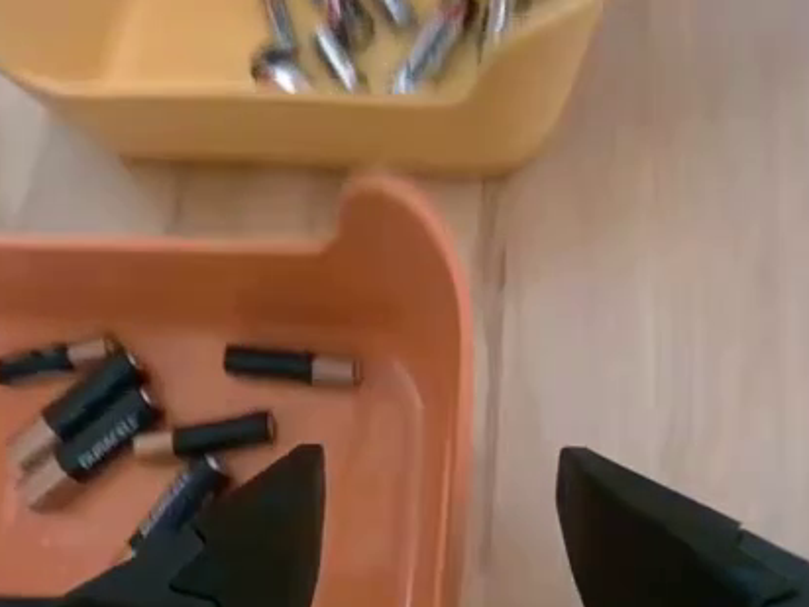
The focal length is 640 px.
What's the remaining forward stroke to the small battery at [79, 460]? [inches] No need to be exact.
3 inches
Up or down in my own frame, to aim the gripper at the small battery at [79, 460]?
down
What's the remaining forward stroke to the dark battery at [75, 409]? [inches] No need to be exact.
3 inches
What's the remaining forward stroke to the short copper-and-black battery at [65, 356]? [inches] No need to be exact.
4 inches
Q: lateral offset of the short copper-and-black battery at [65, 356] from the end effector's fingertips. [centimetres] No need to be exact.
11 centimetres to the left
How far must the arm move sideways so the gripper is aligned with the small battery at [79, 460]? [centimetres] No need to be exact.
10 centimetres to the left
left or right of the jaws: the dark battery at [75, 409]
left
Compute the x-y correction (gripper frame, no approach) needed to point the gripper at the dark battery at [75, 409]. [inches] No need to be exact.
4 inches to the left and 1 inch down
